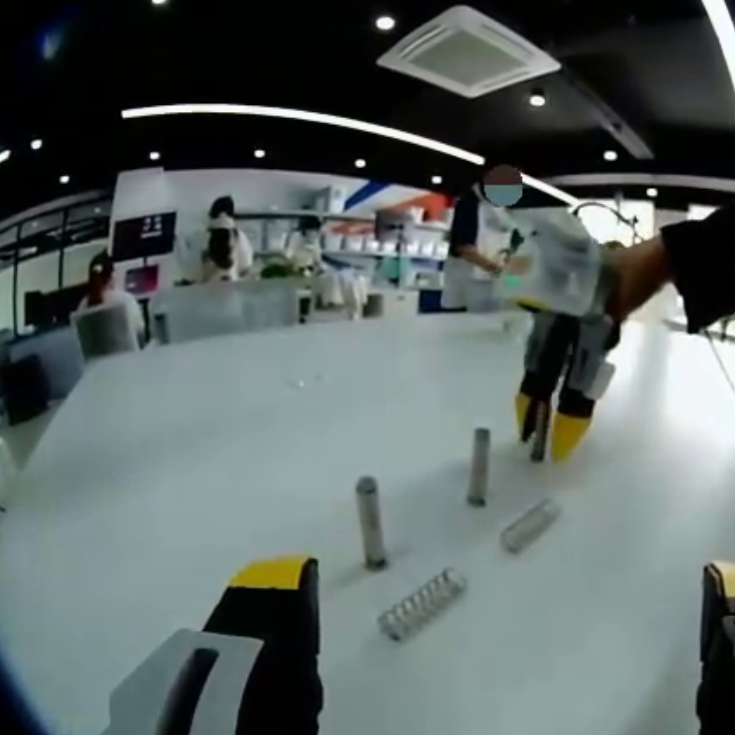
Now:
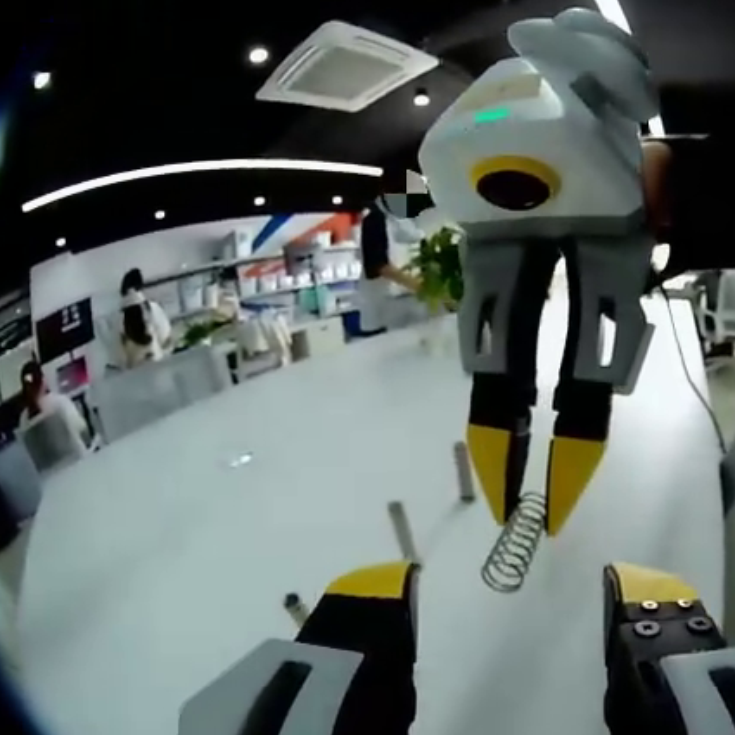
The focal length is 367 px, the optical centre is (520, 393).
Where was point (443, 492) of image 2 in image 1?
[509, 451]
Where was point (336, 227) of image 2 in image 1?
[430, 205]
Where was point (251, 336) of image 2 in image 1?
[328, 287]
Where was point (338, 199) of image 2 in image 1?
[437, 179]
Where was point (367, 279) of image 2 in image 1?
[453, 260]
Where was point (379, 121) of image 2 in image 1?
[492, 113]
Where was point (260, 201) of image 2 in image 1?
[360, 164]
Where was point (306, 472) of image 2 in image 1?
[373, 408]
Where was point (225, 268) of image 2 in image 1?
[314, 219]
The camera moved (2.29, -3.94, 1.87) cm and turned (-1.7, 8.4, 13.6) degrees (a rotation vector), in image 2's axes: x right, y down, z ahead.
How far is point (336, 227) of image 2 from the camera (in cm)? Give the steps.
In image 1: (430, 205)
Lens distortion: too large to triangulate
Estimated depth ≈ 429.1 cm
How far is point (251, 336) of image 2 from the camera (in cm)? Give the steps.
In image 1: (328, 287)
Lens distortion: too large to triangulate
Estimated depth ≈ 210.7 cm
